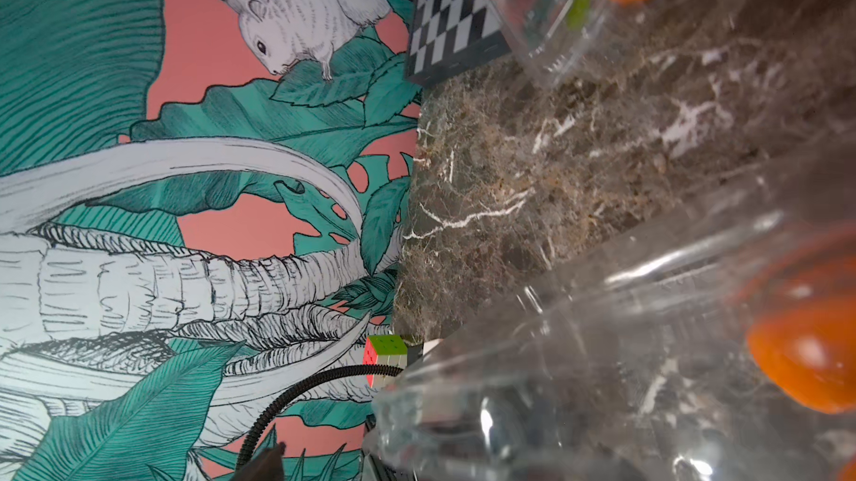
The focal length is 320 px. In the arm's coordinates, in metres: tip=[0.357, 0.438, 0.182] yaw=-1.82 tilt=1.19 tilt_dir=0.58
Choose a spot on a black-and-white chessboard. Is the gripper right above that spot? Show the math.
Black-and-white chessboard: pixel (454, 39)
Where the gripper would land: (701, 418)
Error right in the picture ≈ -0.152 m
Error up in the picture ≈ 0.350 m
Picture right, in the arm's axes = (cos(yaw), sin(yaw)) = (cos(-1.82), sin(-1.82)) = (-0.247, -0.969)
Picture up, in the arm's axes = (-sin(yaw), cos(yaw)) = (0.969, -0.247)
Move = error right * picture right + error up * picture up = -0.152 * (-0.247, -0.969) + 0.350 * (0.969, -0.247) = (0.377, 0.061) m
Target = tip + move = (0.357, 0.438) + (0.377, 0.061) = (0.734, 0.499) m
Distance to move = sqrt(0.377^2 + 0.061^2) = 0.382 m
Lined up (within 0.02 m)? 0.382 >= 0.02, so no
